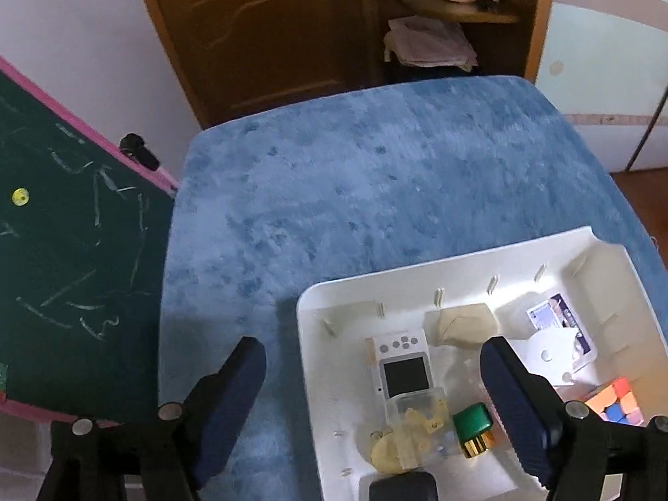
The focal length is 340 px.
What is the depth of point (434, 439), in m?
0.24
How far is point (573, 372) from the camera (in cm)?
26.6
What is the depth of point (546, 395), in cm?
8.0
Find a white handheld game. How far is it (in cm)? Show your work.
Pixel: (403, 364)
Endpoints: (373, 370), (428, 357)
Size in the image = √((428 − 373)² + (370 − 357)²) = 57 px
True size ≈ 5.2 cm
Distance from the camera = focal length × true size / size in the image = 340 × 5.2 / 57 = 31.0 cm
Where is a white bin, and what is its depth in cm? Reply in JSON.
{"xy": [638, 320], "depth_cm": 24.8}
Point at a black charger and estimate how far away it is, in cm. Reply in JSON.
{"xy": [405, 490], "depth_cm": 23.7}
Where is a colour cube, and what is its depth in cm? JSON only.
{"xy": [616, 400], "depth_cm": 22.5}
